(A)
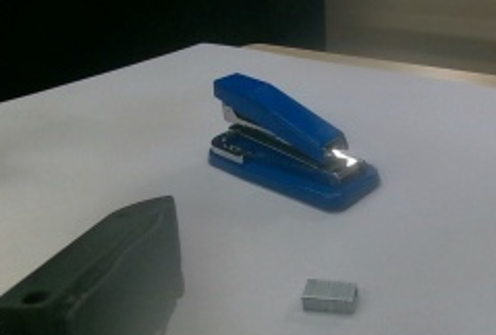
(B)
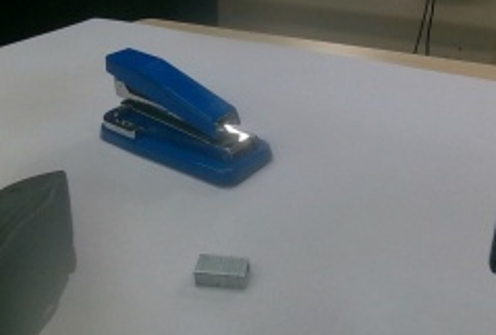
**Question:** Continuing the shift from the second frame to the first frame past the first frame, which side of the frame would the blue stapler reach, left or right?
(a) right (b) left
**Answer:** a

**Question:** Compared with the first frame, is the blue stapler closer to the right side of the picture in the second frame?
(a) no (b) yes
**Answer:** a

